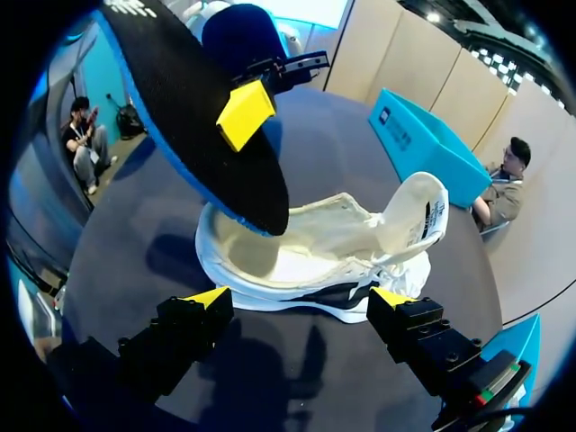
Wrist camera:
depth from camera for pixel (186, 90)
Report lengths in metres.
0.056 m.
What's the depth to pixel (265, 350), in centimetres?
16.9 cm.
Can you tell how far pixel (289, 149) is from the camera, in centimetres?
37.2 cm.
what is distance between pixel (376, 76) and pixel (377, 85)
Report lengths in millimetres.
111 mm.
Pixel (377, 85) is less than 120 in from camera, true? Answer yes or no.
Yes.
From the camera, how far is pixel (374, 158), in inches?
17.0 in.
